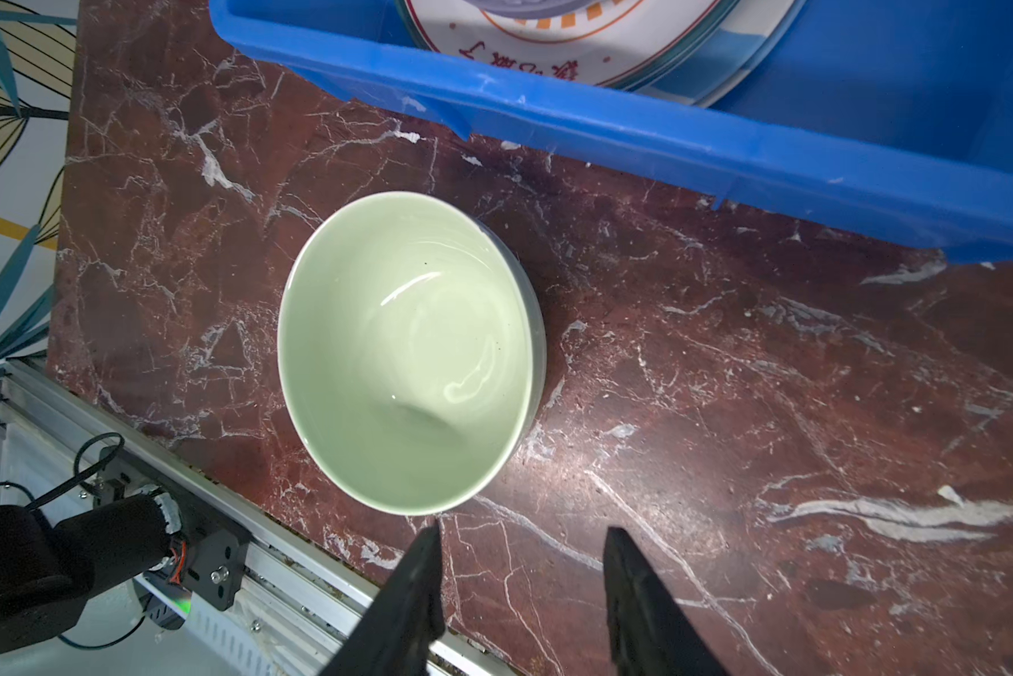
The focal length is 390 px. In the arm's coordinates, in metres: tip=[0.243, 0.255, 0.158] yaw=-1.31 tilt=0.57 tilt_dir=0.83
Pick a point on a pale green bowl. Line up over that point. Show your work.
Pale green bowl: pixel (408, 357)
Going straight down, the gripper lands at: (594, 414)
Gap right in the image ≈ -0.128 m
Gap up in the image ≈ 0.031 m
Image right, in the arm's axes = (cos(yaw), sin(yaw)) = (cos(-1.31), sin(-1.31)) = (0.258, -0.966)
Image up, in the arm's axes = (-sin(yaw), cos(yaw)) = (0.966, 0.258)
Move = gap right × image right + gap up × image up = -0.128 × (0.258, -0.966) + 0.031 × (0.966, 0.258) = (-0.003, 0.132) m
Target = tip + move = (0.243, 0.255) + (-0.003, 0.132) = (0.240, 0.387) m
Distance to move = √((-0.003)² + 0.132²) = 0.132 m
Lined up before the move (within 0.02 m)? 0.132 ≥ 0.02, so no
